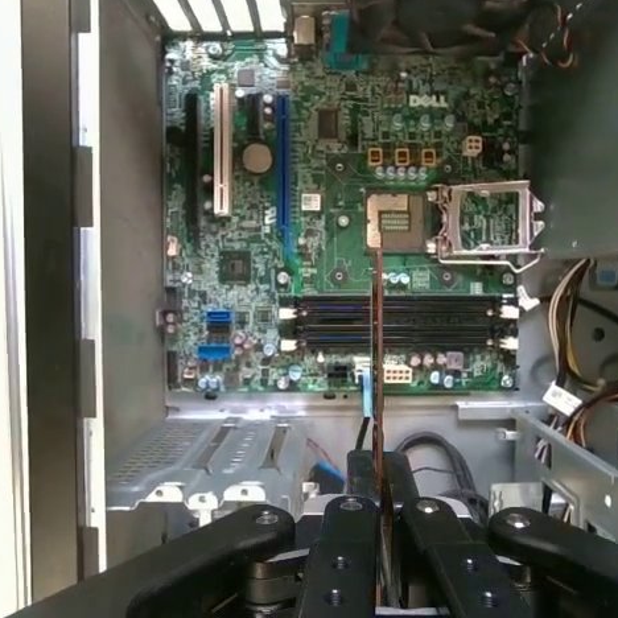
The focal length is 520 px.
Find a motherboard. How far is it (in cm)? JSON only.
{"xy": [307, 155], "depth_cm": 36.1}
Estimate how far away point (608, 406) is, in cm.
33.4
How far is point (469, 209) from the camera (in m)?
0.36
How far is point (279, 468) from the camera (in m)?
0.27
